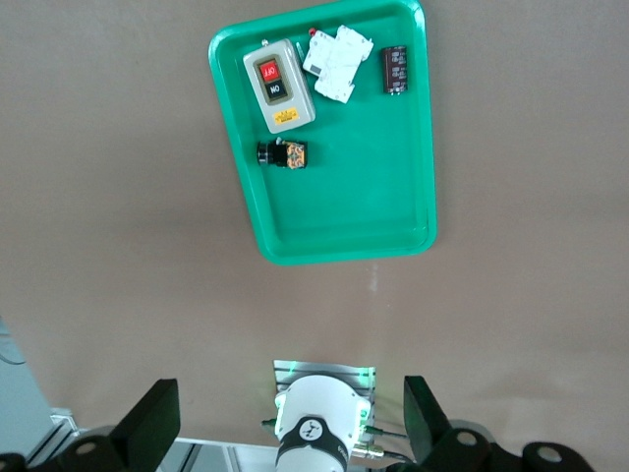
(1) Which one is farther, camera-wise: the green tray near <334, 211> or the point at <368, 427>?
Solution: The point at <368, 427> is deeper.
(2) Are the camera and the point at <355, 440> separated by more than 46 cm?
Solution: Yes
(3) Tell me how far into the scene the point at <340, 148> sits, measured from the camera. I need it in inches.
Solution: The camera is 20.6 in from the point at <340, 148>.
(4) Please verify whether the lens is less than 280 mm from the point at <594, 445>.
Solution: No
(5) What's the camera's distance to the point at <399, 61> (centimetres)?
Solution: Estimated at 44.4 cm.
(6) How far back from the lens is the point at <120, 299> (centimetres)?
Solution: Around 71.4 cm.
